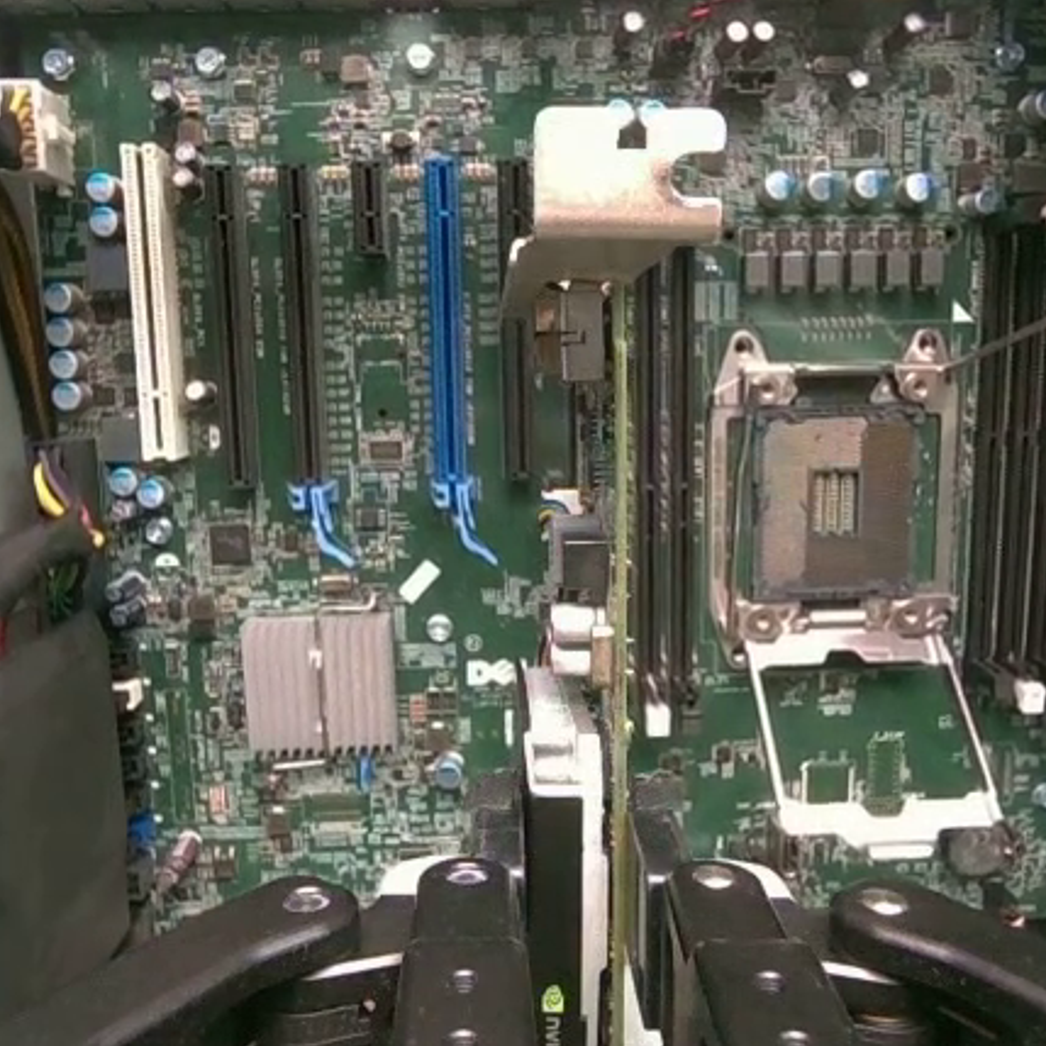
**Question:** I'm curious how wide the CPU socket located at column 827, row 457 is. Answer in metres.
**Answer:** 0.078 m

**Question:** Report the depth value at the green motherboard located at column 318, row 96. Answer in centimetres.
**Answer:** 27.0 cm

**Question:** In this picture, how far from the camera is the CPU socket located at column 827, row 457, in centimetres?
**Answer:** 28.9 cm

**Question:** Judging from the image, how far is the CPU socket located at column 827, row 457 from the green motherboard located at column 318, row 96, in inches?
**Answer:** 7.2 in

